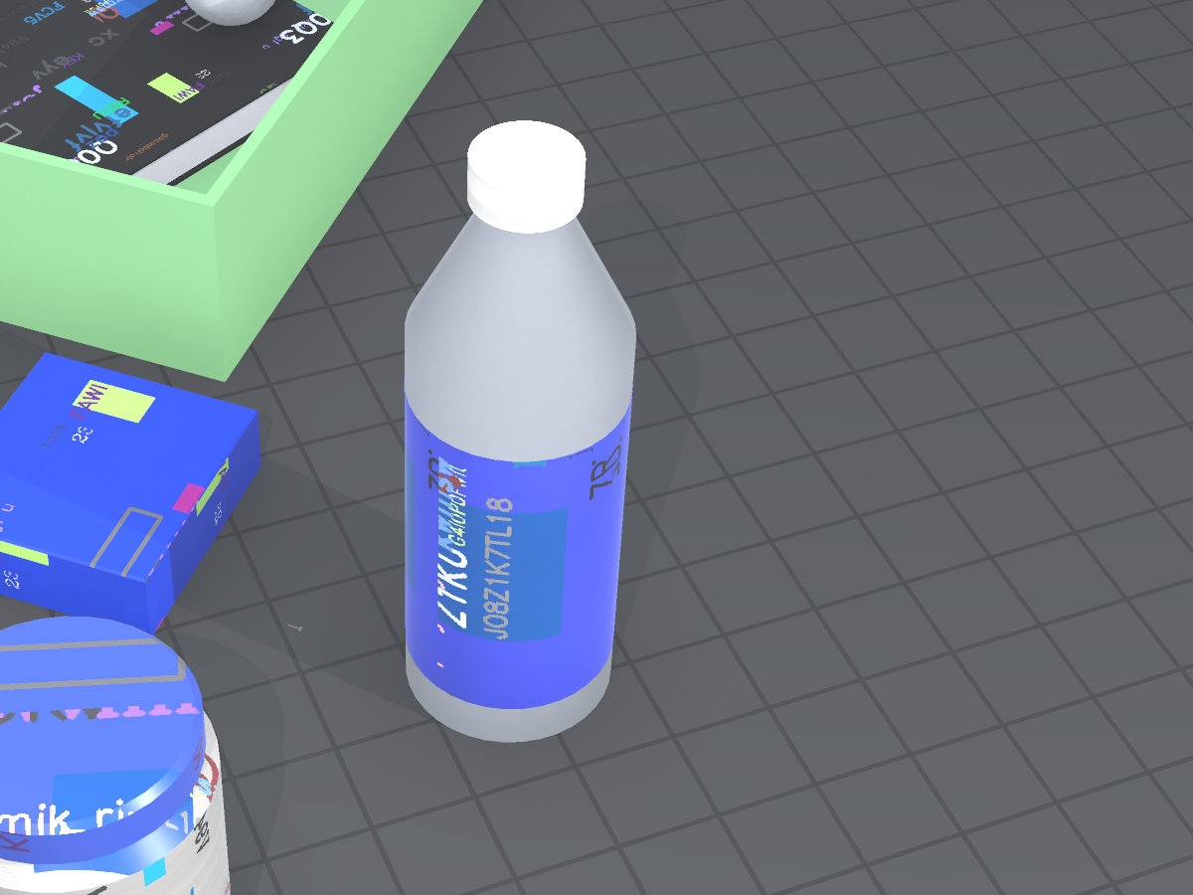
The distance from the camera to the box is 80 centimeters.
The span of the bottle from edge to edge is 6 centimeters.
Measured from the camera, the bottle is 69 centimeters away.
